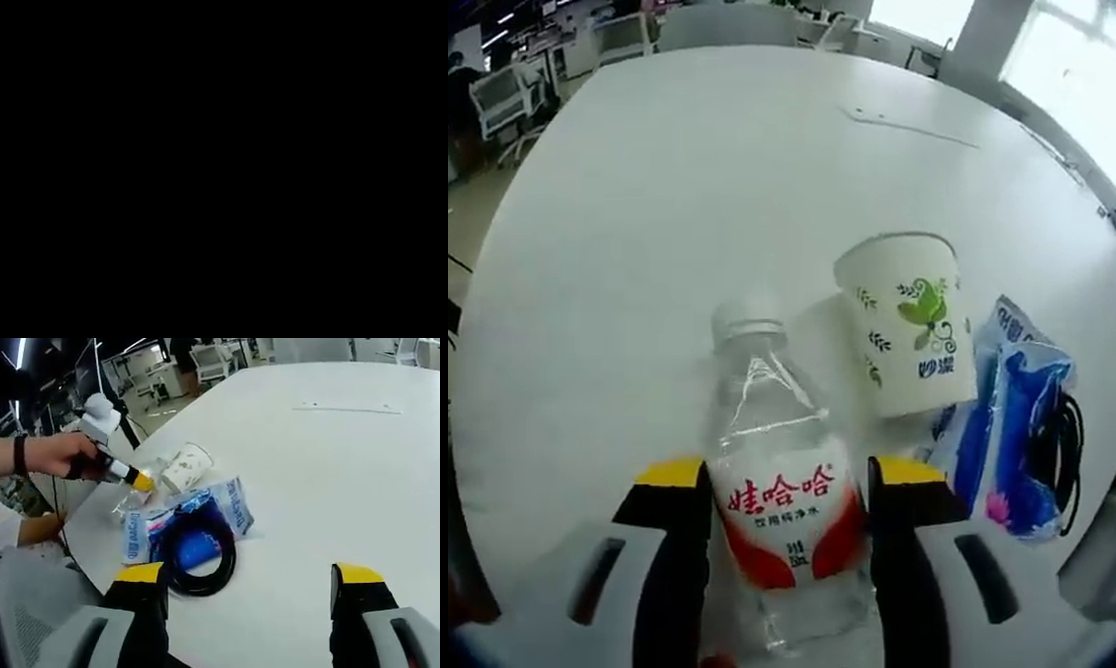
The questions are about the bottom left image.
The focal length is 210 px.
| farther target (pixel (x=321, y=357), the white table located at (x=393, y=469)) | Pixel (x=321, y=357). |
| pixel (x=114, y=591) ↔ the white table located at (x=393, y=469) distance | 37.2 centimeters. |
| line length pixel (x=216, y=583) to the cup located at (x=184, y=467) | 19.9 centimeters. |
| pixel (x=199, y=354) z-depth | 234.2 centimeters. |
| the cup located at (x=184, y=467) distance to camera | 34.7 centimeters. |
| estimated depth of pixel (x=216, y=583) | 23.2 centimeters. |
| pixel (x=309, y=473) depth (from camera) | 31.0 centimeters. |
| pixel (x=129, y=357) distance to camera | 405.3 centimeters. |
